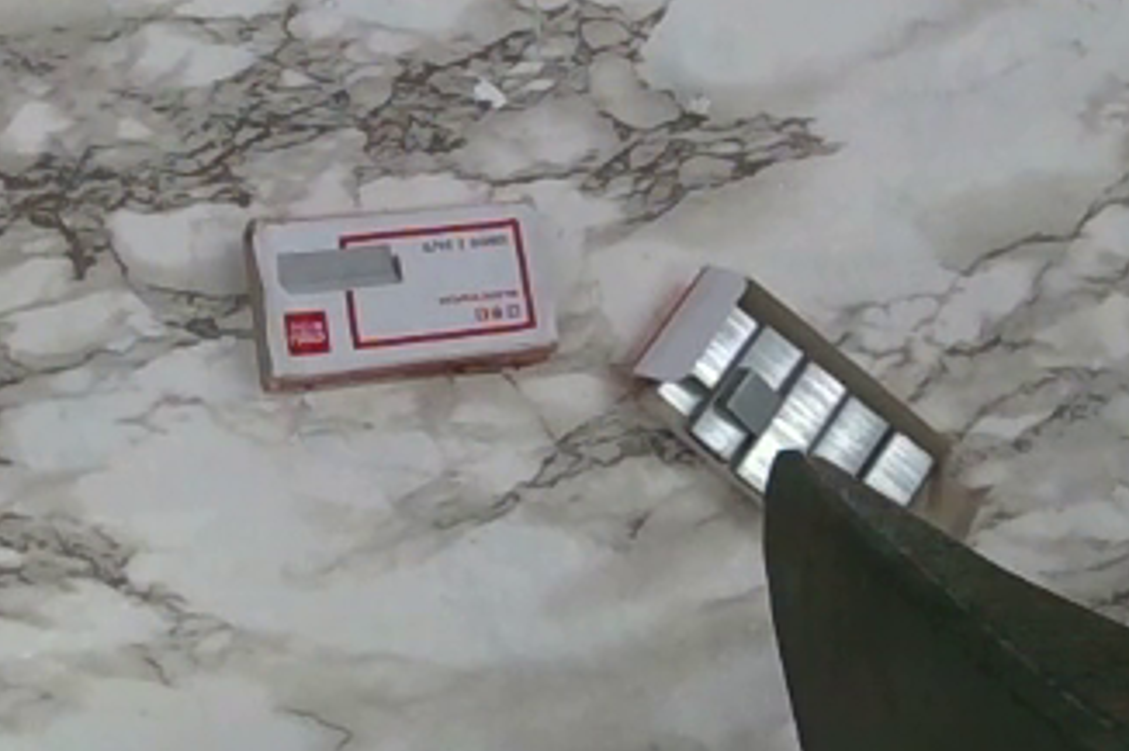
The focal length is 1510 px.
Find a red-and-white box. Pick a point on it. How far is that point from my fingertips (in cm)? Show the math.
Where the fingertips would meet: at (345, 488), depth ≈ 14.9 cm
Red-and-white box: at (399, 295), depth ≈ 34.5 cm
Forward = object depth - fingertip depth = 34.5 - 14.9 = 19.6 cm
Right of the fingertips ≈ 0.3 cm
Down from the fingertips ≈ -1.9 cm
Total distance = sqrt(forward^2 + right^2 + down^2) = sqrt(19.6^2 + 0.3^2 + (-1.9)^2) = 19.7 cm
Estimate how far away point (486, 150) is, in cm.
37.4
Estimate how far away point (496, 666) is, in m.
0.34
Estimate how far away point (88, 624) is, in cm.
33.1
